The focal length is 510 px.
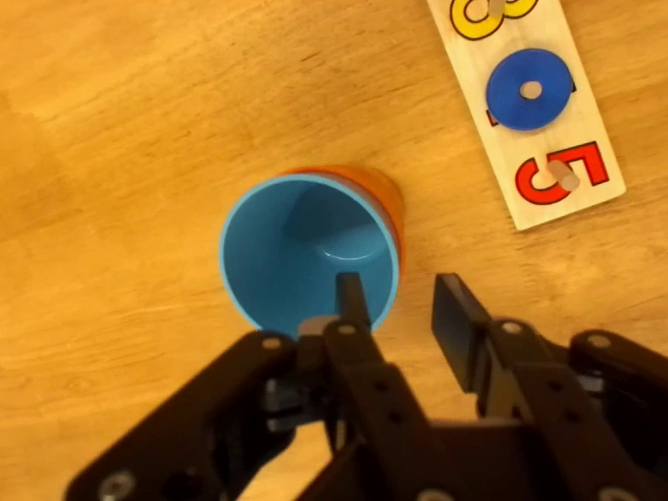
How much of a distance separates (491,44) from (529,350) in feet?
0.620

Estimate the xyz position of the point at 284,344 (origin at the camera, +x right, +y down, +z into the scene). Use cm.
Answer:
(-1.2, 2.2, 11.8)

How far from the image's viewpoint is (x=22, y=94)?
1.146 ft

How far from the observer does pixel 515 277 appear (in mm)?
298

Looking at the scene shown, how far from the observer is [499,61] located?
0.252m

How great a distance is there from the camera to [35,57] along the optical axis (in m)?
0.339

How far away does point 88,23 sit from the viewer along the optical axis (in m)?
0.322

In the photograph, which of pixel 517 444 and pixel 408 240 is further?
pixel 408 240

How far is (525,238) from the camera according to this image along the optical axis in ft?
0.954

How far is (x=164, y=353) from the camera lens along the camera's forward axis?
380mm

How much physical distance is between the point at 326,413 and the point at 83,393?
36.5 centimetres

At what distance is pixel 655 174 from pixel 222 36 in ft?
0.817

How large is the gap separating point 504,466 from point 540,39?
0.742 feet

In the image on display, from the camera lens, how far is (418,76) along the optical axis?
11.08 inches

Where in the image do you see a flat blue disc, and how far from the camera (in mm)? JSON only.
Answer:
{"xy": [527, 111], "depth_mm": 253}

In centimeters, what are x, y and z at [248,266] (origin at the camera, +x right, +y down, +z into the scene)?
(-4.0, 0.8, 23.6)

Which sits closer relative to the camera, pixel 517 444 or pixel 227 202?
pixel 517 444

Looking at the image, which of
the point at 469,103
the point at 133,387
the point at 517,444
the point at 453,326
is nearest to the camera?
the point at 517,444
